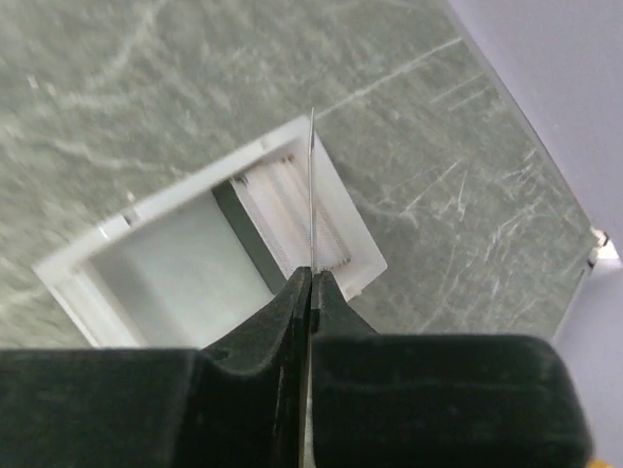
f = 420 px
[INFO] lens-to-pixel x=242, y=286 distance: 328 millimetres.
[INFO] pixel x=299, y=318 z-depth: 98 millimetres.
[INFO] viewer distance to pixel x=410, y=38: 409 millimetres.
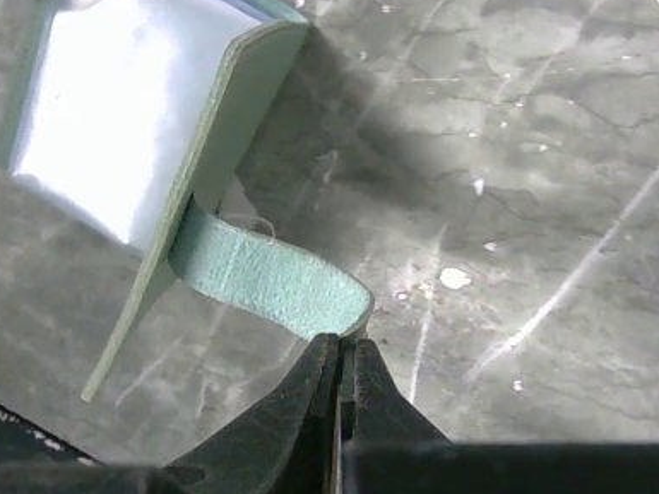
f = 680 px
[INFO] lens-to-pixel x=528, y=219 distance: 188 millimetres.
[INFO] pixel x=319, y=320 z-depth: 158 millimetres.
[INFO] viewer distance to pixel x=11, y=33: 269 millimetres.
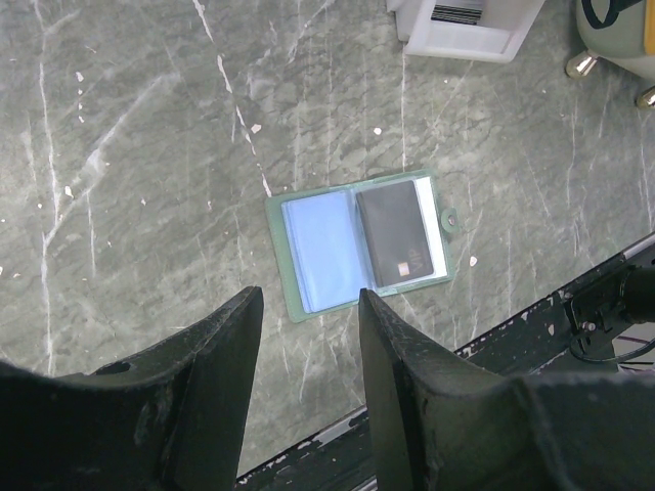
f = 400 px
[INFO] lens-to-pixel x=290, y=106 distance: 338 millimetres.
[INFO] pixel x=175, y=275 z-depth: 301 millimetres.
[INFO] viewer distance to pixel x=119, y=24: 293 millimetres.
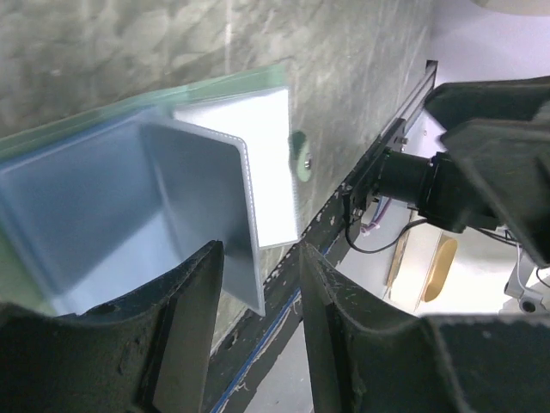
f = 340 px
[INFO] lens-to-pixel x=369, y=175 distance: 422 millimetres.
[INFO] pixel x=98, y=196 z-depth: 135 millimetres.
[INFO] viewer distance to pixel x=186, y=249: 176 millimetres.
